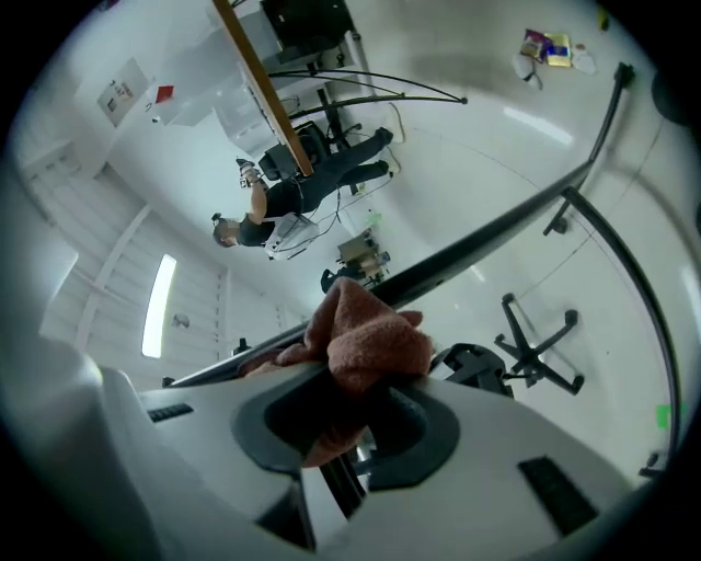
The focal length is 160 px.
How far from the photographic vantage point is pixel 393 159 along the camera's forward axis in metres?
1.115

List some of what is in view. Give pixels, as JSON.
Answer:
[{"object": "cloth", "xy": [362, 340]}]

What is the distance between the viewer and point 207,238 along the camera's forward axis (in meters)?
2.080

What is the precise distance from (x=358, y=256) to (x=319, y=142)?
203.3 centimetres

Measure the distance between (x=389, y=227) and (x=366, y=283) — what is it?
2.188 metres

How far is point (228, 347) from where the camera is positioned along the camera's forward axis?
74.08 inches

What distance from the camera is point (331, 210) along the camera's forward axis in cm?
256.5

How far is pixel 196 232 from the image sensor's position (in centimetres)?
193.3

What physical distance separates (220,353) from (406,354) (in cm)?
270.2

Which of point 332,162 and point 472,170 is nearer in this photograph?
point 472,170

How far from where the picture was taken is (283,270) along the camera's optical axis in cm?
322.9

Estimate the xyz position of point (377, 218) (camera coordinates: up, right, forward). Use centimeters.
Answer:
(86.8, 42.5, 229.4)

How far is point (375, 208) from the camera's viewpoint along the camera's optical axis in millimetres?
2214

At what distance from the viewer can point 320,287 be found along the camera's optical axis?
4151mm

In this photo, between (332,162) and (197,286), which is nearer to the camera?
(332,162)

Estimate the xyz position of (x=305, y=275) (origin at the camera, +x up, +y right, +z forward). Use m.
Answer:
(0.070, -0.946, 3.601)

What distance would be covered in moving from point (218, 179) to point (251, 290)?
230.8cm

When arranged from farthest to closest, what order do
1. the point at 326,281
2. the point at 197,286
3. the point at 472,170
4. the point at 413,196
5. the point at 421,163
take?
the point at 326,281 > the point at 197,286 > the point at 413,196 > the point at 421,163 > the point at 472,170
